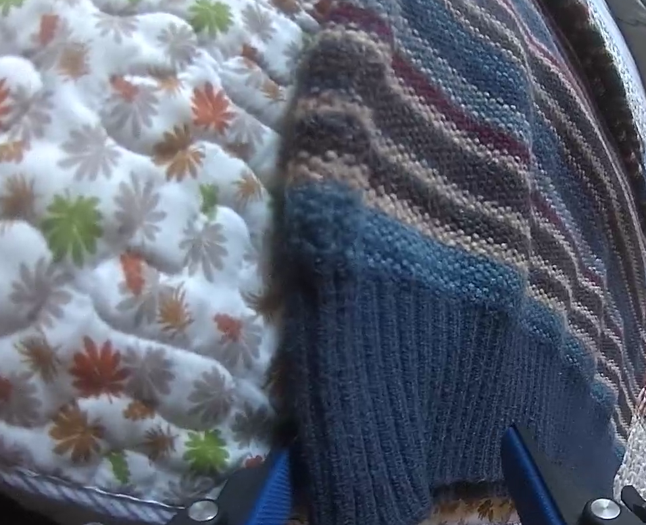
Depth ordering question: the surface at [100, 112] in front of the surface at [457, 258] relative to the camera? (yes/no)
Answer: yes
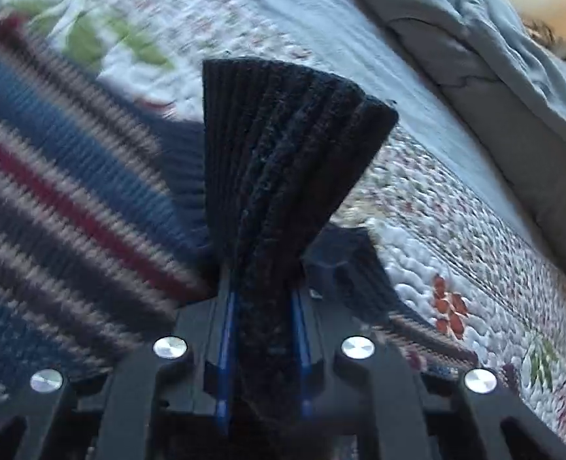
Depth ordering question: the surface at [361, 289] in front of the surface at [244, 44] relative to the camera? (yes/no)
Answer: yes
